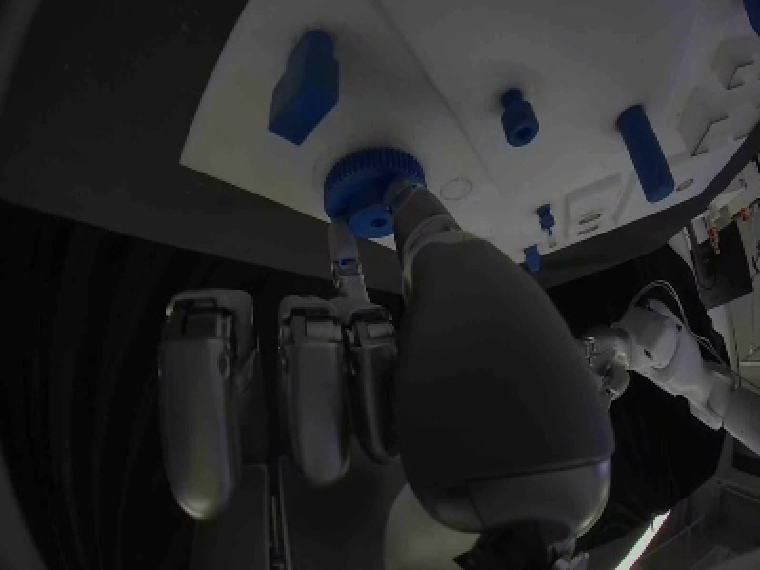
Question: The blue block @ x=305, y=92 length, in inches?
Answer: 1.2 inches

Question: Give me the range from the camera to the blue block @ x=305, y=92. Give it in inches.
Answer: 2.3 inches

